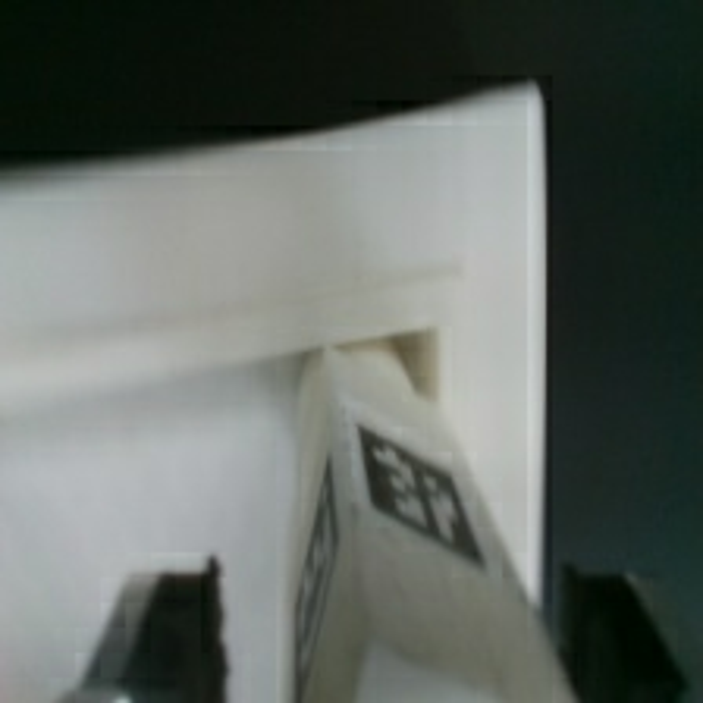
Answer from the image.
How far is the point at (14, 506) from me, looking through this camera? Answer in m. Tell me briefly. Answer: 0.136 meters from the camera.
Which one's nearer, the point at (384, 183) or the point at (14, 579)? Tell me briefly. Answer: Closer: the point at (384, 183)
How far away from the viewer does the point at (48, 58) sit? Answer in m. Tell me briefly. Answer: Depth: 0.123 meters.
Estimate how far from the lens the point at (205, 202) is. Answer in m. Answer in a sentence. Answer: It's roughly 0.107 meters from the lens.
